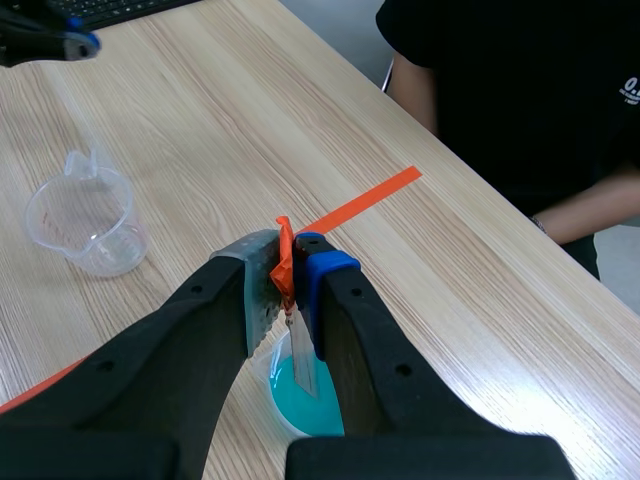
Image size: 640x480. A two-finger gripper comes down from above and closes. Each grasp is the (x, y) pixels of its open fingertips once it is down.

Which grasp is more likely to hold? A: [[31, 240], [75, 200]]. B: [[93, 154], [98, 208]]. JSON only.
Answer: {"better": "B", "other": "finger_hits_object"}

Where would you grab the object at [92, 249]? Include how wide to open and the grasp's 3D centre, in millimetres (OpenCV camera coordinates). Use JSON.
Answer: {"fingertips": [[93, 207], [140, 176]], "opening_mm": 57, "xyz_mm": [-216, -48, 403]}

